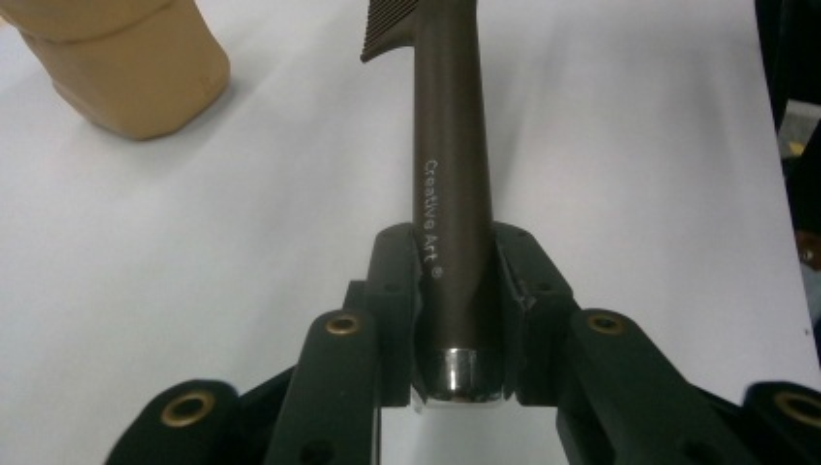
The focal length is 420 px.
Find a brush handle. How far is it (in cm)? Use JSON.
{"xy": [456, 241], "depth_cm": 8.0}
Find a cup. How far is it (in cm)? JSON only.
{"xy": [124, 66], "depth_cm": 19.4}
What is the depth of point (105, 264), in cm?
18.1
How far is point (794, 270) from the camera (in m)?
0.19
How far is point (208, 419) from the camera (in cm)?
5.6
